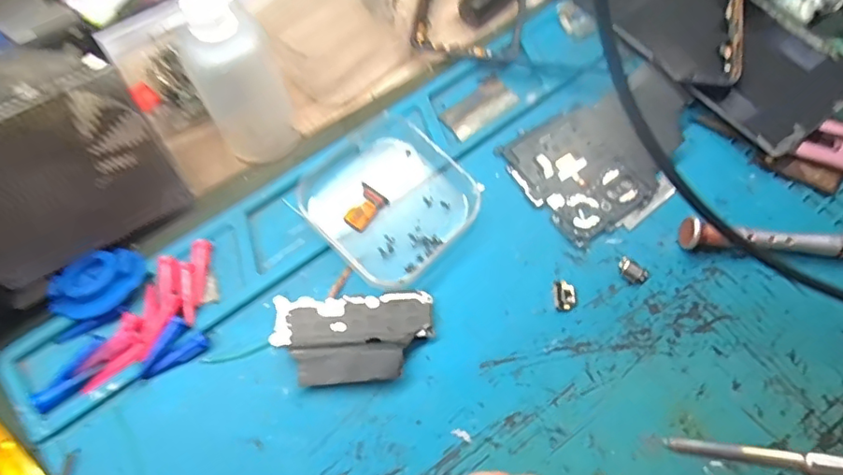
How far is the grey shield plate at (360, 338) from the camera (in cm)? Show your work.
Edge pixels: (268, 339), (433, 335)
Physical span ≈ 6.5 cm
Span in pixels = √((433 - 268)² + (339 - 335)²) = 165 px
Focal length ≈ 570 px
Distance = focal length × physical span / span in pixels = 570 × 6.5 / 165 = 22.5 cm
